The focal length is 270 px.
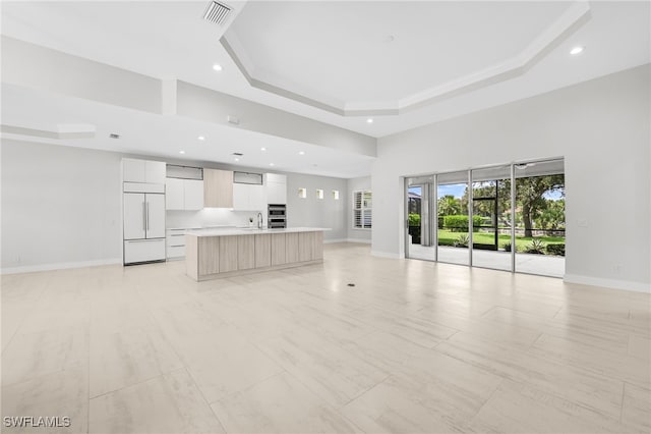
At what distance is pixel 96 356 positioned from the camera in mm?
2340

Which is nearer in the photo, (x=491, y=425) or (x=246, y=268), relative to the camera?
(x=491, y=425)

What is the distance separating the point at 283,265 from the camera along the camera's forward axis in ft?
20.2

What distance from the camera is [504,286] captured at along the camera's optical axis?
4.47 m

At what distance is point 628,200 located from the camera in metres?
4.25

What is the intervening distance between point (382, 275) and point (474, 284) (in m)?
1.61

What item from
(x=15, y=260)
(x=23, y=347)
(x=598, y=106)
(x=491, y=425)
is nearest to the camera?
(x=491, y=425)

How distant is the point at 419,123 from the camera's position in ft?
22.0

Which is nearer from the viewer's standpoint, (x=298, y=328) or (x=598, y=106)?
(x=298, y=328)

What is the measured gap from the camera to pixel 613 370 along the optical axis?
6.84 feet

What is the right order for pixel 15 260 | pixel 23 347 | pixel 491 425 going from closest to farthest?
pixel 491 425
pixel 23 347
pixel 15 260

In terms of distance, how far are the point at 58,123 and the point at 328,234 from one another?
910 cm

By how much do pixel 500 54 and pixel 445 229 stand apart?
3.97 m

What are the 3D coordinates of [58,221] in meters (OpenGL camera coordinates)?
(-6.38, -0.11, -6.41)

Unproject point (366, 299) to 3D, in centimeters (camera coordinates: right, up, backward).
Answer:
(60, -119, -389)

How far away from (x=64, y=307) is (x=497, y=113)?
8.19 metres

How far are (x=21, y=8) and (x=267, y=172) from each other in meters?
7.20

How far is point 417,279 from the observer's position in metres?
5.02

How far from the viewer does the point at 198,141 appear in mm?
6039

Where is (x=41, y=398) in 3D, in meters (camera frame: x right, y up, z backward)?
(-1.90, -1.21, -1.79)

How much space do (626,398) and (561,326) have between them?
50.2 inches

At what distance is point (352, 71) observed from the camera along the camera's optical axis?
4.66 m

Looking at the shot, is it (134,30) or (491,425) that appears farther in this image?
(134,30)
